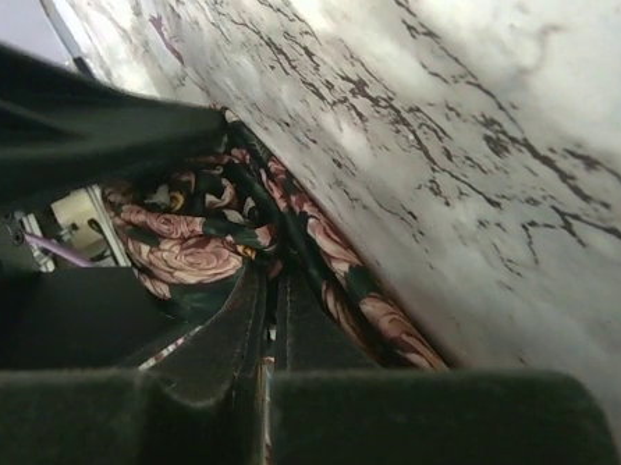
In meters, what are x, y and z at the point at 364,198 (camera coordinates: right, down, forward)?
(0.010, -0.006, 0.100)

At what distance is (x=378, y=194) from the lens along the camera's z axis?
0.09 meters

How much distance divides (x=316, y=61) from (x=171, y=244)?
69 millimetres

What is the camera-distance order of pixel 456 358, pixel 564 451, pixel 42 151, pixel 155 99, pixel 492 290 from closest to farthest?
pixel 564 451 → pixel 492 290 → pixel 456 358 → pixel 42 151 → pixel 155 99

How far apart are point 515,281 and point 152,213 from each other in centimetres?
9.8

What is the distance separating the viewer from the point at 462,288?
0.276ft

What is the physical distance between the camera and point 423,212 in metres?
0.08

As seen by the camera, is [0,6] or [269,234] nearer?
[269,234]

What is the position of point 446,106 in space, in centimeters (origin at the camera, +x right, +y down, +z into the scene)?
(1.6, -1.5, 6.5)

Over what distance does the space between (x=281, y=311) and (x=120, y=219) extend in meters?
0.06

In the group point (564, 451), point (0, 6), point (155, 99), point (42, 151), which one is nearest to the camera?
point (564, 451)

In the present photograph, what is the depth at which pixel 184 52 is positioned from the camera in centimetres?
16.4

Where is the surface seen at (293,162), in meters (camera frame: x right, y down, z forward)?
(-0.004, -0.016, 0.125)

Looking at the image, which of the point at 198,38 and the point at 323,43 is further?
the point at 198,38

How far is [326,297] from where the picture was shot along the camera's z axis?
0.12 metres

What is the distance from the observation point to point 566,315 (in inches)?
2.58

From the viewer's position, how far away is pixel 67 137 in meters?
0.13

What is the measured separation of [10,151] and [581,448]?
128mm

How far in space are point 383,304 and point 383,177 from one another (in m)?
0.03

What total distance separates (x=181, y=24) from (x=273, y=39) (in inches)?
2.50

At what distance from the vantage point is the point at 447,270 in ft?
0.28

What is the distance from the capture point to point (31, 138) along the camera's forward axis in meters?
0.13
